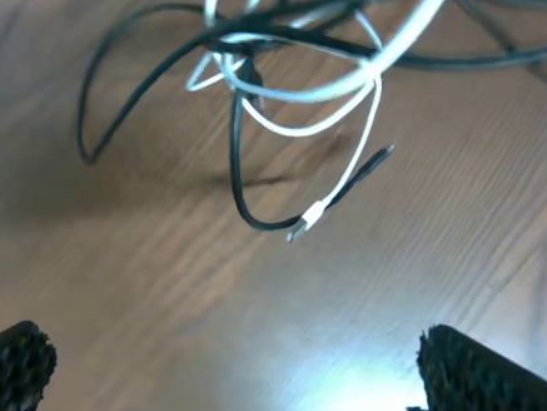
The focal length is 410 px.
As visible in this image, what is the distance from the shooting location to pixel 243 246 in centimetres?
31.3

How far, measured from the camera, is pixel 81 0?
333 mm

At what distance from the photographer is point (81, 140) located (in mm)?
313

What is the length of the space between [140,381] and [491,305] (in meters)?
0.27

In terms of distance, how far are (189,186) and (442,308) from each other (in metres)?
0.22

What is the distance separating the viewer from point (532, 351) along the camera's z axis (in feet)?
1.06

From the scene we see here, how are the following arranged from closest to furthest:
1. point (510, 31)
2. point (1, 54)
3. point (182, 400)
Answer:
point (182, 400) → point (1, 54) → point (510, 31)

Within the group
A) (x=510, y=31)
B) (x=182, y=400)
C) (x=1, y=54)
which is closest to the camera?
(x=182, y=400)

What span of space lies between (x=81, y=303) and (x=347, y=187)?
0.22 m

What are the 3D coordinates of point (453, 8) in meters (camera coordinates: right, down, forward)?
(0.156, -0.172, 0.367)

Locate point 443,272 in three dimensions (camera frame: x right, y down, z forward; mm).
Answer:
(131, 52, 326)

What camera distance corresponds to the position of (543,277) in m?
0.33

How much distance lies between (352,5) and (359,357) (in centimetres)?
29.0

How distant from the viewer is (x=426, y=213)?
33.3cm

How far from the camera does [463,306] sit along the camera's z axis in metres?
0.32

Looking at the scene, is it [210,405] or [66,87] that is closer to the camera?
[210,405]

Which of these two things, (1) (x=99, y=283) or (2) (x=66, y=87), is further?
(2) (x=66, y=87)

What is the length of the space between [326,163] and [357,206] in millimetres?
42

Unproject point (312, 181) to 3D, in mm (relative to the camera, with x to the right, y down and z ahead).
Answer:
(30, -19, 328)

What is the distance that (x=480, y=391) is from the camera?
0.267ft

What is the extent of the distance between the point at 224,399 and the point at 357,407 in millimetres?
97

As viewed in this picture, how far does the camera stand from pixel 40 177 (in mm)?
305

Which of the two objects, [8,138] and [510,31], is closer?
[8,138]
